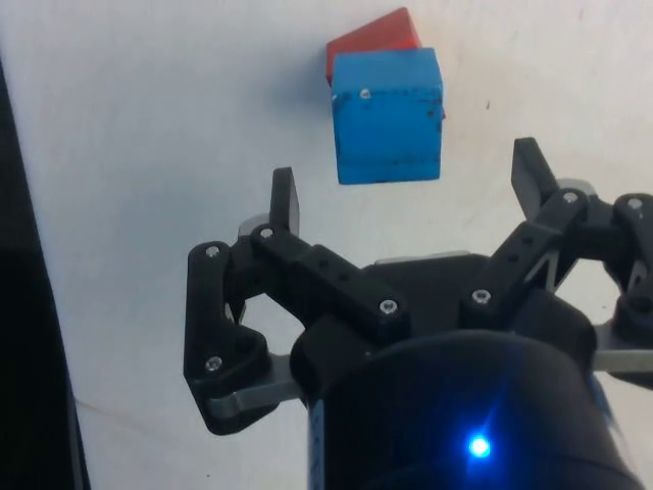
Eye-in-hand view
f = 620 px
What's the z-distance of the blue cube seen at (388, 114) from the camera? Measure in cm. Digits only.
27.8
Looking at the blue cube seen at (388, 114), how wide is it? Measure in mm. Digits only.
49
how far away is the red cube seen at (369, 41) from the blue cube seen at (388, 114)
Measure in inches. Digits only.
2.9
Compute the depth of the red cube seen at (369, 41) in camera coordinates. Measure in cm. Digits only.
33.0
